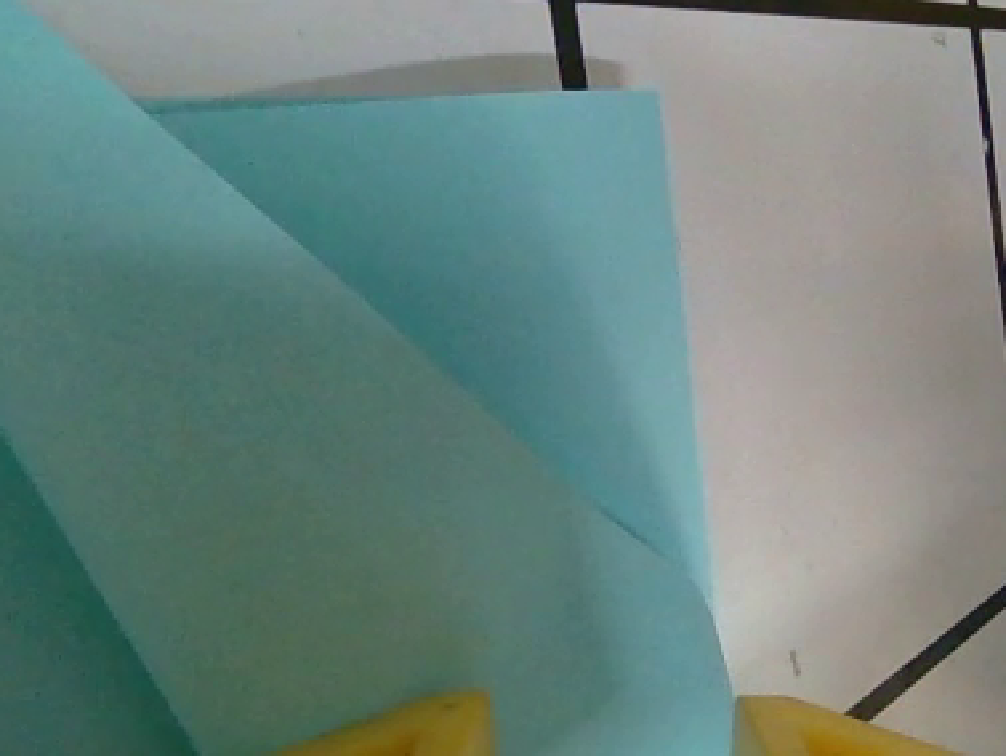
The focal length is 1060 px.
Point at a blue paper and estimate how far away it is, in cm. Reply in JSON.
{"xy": [310, 528], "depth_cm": 8.2}
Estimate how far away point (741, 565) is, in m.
0.13
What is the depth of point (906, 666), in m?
0.16
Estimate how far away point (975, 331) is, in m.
0.18
